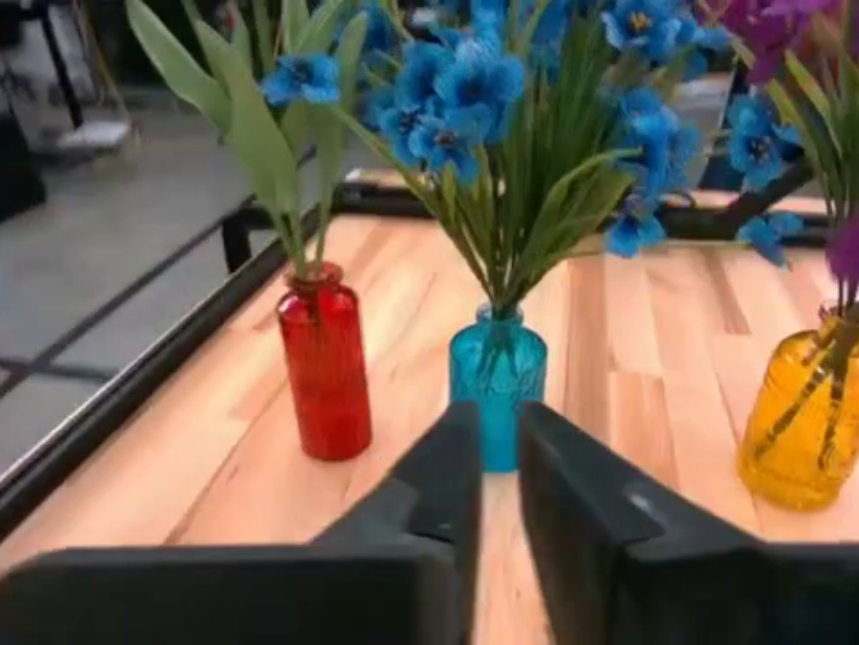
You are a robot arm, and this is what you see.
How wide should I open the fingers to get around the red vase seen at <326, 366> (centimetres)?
4.9
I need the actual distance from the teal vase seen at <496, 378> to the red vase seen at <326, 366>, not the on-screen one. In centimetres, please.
10.8
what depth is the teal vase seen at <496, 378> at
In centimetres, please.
36.1
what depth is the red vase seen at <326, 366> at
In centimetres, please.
36.8
